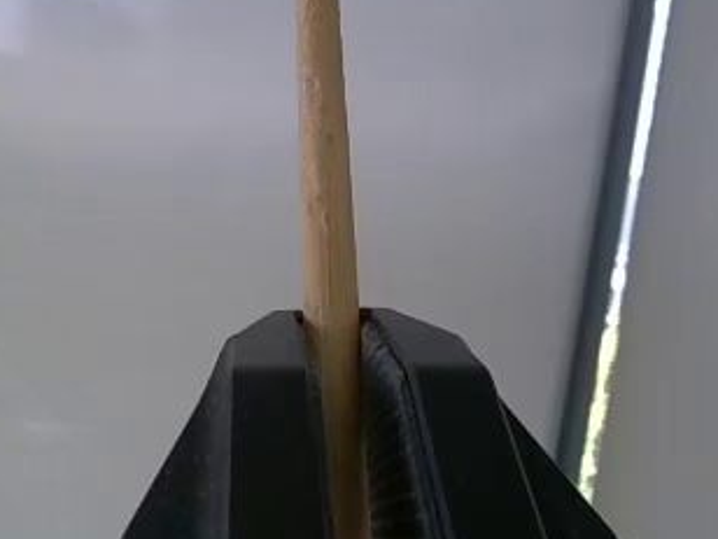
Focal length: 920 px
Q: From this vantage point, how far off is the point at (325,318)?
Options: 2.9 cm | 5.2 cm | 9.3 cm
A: 9.3 cm
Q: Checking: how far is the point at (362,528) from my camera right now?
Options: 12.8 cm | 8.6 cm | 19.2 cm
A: 8.6 cm
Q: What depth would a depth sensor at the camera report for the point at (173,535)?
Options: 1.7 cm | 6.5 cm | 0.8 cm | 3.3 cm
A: 6.5 cm
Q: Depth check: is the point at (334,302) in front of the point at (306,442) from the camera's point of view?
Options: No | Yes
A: No
